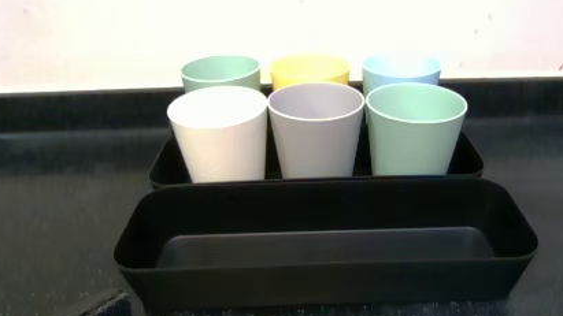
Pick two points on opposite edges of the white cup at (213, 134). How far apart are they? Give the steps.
Actual size ≈ 6.6 cm
Endpoints: (175, 136), (264, 132)
Size in pixels = √((264 - 175)² + (136 - 132)²) = 89 px
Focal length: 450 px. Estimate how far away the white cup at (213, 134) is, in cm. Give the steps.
Distance from the camera = focal length · actual size / size in pixels = 450 · 6.6 / 89 = 33.4 cm
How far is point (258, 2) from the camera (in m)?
0.42
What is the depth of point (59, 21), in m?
0.43
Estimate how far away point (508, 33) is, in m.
0.46
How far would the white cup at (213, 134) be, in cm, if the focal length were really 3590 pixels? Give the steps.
Distance from the camera = focal length · actual size / size in pixels = 3590 · 6.6 / 89 = 266.2 cm
